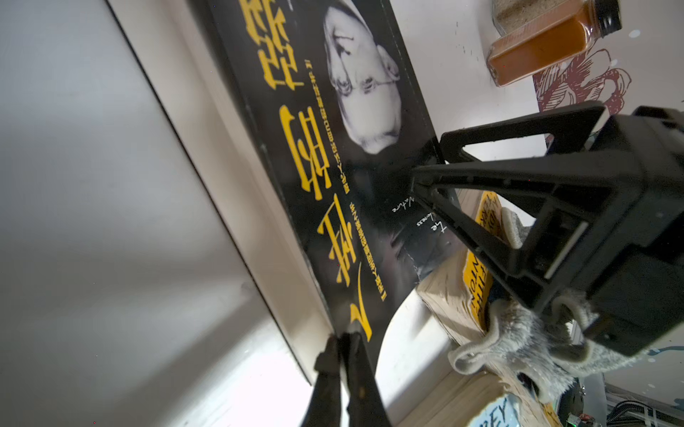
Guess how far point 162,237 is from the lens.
Close to 90 mm.
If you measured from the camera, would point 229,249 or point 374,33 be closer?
Point 229,249 is the nearer one.
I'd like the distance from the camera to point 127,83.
That's 87 mm.
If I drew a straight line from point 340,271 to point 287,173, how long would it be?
It comes to 41 mm.
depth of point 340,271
Depth: 94 mm.
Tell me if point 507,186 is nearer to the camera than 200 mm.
Yes.
